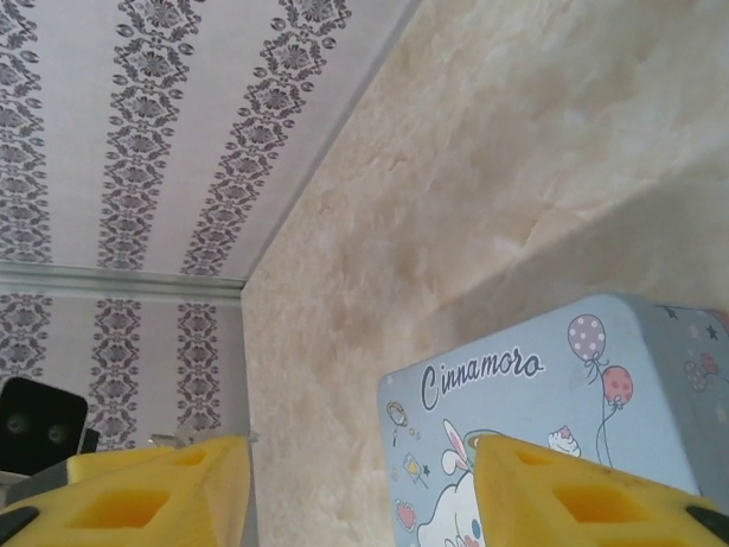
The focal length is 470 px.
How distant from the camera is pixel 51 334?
28.97 inches

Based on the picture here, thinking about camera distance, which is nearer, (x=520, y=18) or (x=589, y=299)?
(x=589, y=299)

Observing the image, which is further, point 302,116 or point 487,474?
point 302,116

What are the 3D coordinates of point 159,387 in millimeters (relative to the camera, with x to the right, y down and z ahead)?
(-346, 192, 777)

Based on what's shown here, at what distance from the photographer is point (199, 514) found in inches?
2.69

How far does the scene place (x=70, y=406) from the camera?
0.726 ft

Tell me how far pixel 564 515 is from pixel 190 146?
61.3 centimetres

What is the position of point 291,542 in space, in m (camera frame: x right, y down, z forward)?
(-0.093, 0.339, 0.577)

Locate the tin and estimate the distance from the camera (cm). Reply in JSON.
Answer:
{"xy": [537, 385], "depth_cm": 18.9}

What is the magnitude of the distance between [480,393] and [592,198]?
128 mm

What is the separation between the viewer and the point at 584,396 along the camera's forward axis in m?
0.171

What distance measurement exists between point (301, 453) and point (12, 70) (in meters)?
0.517

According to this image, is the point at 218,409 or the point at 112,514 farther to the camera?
the point at 218,409

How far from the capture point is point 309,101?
21.87 inches

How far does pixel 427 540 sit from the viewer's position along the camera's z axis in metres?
0.241

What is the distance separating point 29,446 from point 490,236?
0.284m

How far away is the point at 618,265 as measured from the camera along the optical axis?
24.2 cm

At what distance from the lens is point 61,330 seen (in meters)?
0.744
